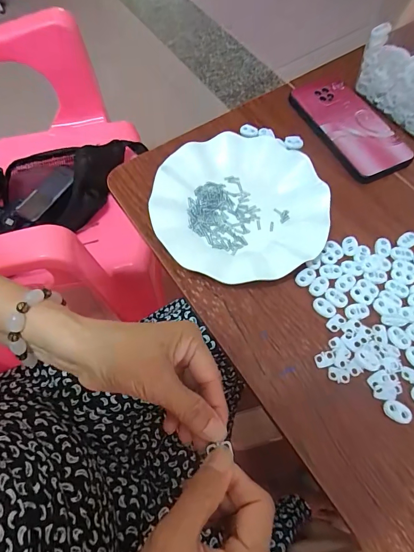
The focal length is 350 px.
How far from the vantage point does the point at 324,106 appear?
45.7cm

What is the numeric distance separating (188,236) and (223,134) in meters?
0.14

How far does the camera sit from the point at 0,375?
458 millimetres

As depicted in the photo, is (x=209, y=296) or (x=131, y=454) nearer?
(x=209, y=296)

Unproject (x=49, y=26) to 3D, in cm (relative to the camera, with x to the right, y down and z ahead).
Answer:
(-28.1, -44.3, 62.9)

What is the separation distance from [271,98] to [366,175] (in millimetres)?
176

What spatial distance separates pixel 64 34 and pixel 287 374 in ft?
2.37

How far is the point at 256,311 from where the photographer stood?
35.2 centimetres

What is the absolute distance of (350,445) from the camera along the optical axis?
295 mm

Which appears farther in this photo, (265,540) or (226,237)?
(226,237)

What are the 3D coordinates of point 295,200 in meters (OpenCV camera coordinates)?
(0.098, -0.083, 0.392)

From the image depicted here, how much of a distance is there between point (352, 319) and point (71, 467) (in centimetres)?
30.8

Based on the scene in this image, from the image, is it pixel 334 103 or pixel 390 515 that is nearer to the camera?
pixel 390 515

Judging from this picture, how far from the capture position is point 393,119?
458 millimetres

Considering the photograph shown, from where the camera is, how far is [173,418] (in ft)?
0.86

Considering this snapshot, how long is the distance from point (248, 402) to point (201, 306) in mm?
525

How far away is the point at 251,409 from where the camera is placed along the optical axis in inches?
30.80

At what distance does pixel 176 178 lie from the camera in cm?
40.0

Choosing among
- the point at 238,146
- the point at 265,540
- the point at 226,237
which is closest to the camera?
the point at 265,540

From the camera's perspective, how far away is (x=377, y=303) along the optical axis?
13.56 inches

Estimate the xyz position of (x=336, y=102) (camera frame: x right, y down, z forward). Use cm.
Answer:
(16.8, -22.6, 46.1)

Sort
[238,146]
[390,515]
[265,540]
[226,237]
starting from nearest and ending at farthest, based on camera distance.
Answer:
[265,540], [390,515], [226,237], [238,146]

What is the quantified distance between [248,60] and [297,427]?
56.64 inches
